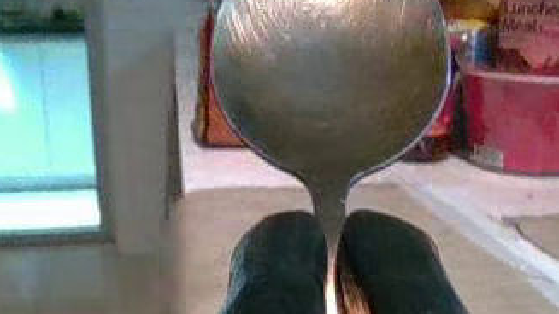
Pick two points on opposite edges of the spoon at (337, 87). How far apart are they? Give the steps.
Actual size ≈ 4.3 cm
Edges: (219, 15), (418, 137)
Size in pixels = sqrt((418 - 219)^2 + (137 - 15)^2) = 233 px
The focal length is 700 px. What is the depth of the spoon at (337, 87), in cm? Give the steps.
Distance from the camera = focal length * actual size / size in pixels = 700 * 4.3 / 233 = 12.9 cm
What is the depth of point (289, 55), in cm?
12.4
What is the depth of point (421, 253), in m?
0.089
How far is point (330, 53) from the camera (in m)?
0.123
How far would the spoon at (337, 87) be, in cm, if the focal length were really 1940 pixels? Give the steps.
Distance from the camera = focal length * actual size / size in pixels = 1940 * 4.3 / 233 = 35.8 cm
